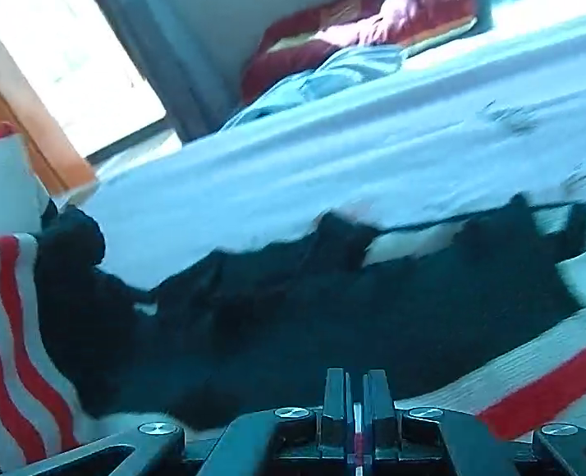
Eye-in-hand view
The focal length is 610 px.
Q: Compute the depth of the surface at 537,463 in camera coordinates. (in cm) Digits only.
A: 7.8
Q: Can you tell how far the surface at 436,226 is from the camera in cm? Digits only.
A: 31.9
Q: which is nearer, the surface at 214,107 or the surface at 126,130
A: surface at 214,107
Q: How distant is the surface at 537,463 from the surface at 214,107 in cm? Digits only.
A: 199.0
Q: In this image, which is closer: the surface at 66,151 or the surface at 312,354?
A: surface at 312,354
